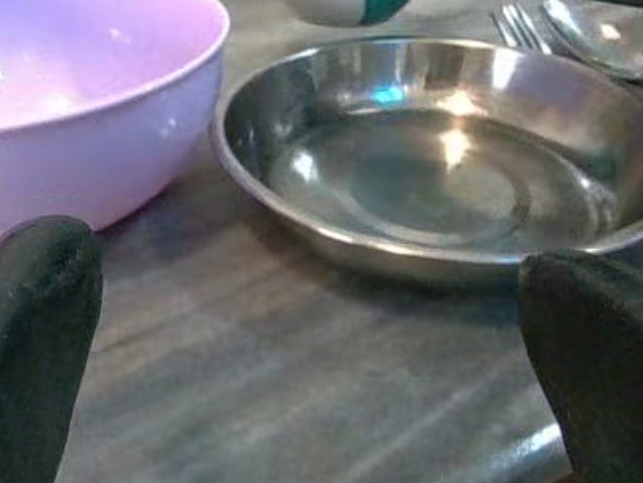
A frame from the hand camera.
- What is the true 3D distance from the cutlery @ column 582, row 29 to point column 600, row 31?
- 0.9 cm
- If I'm looking through this camera, how far away is the cutlery @ column 582, row 29?
(A) 33.8 cm (B) 52.3 cm
- (A) 33.8 cm
- Compared with point column 600, row 31, is point column 71, row 166 farther from the camera?
(A) No (B) Yes
- (A) No
- Which is the far one, point column 642, row 427 or point column 400, row 430?
(A) point column 642, row 427 (B) point column 400, row 430
- (B) point column 400, row 430
- Point column 592, row 464 vs point column 574, row 140: is the first one farther from the camera?
(A) No (B) Yes
- (A) No
- Depth of point column 135, row 2 from the viewer?
(A) 12.1 cm (B) 5.9 cm (C) 24.8 cm
- (C) 24.8 cm
- How much is the distance from point column 135, row 2 to point column 574, row 140?
(A) 8.7 cm (B) 4.3 cm (C) 17.8 cm (D) 36.4 cm
- (C) 17.8 cm
